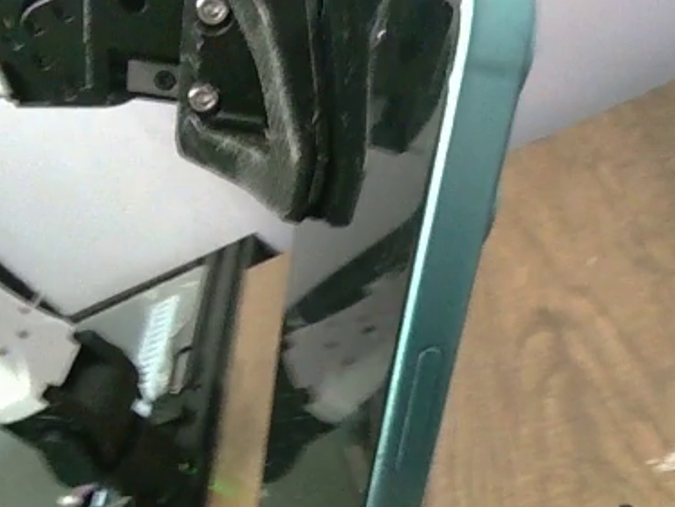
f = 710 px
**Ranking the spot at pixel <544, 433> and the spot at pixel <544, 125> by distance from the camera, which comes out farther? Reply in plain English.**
Between the spot at pixel <544, 433> and the spot at pixel <544, 125>, the object deeper in the scene is the spot at pixel <544, 125>.

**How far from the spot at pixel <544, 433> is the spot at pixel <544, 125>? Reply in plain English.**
The vector from the spot at pixel <544, 125> to the spot at pixel <544, 433> has a length of 37.9 centimetres.

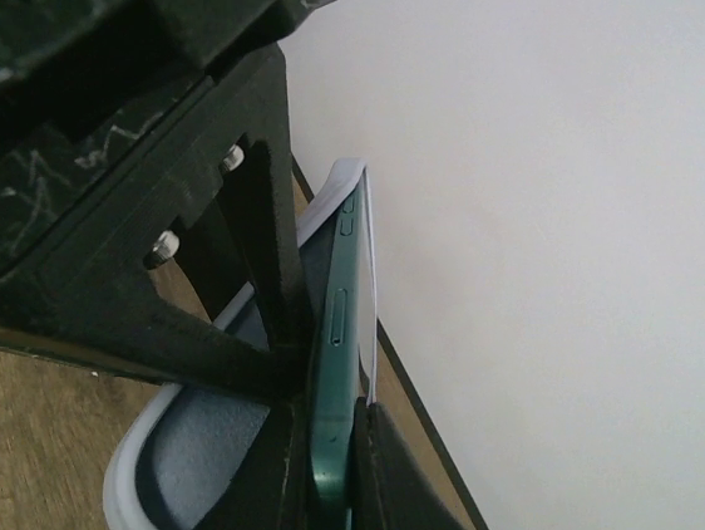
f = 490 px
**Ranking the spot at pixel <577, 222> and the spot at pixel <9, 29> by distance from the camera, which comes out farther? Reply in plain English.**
Between the spot at pixel <577, 222> and the spot at pixel <9, 29>, the object deeper in the scene is the spot at pixel <577, 222>.

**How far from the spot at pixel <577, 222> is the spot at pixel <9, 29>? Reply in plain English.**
The vector from the spot at pixel <9, 29> to the spot at pixel <577, 222> has a length of 45.8 centimetres.

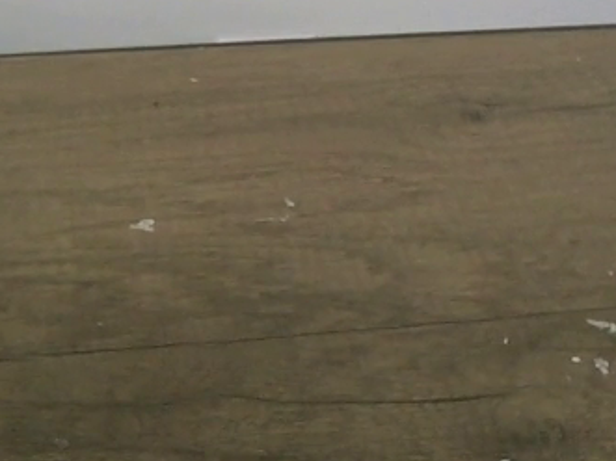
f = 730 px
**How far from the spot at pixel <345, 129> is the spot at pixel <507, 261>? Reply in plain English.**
The vector from the spot at pixel <507, 261> to the spot at pixel <345, 129> has a length of 11.2 centimetres.

